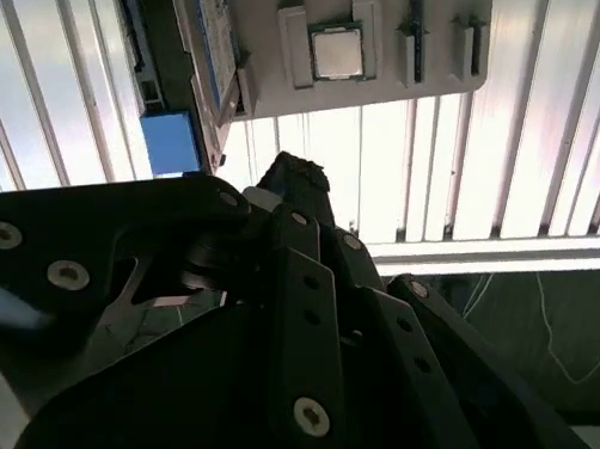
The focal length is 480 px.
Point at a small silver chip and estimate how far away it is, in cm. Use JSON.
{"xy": [337, 55], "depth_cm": 31.5}
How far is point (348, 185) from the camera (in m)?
0.39
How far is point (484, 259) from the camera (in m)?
0.41
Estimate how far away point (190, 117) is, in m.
0.20
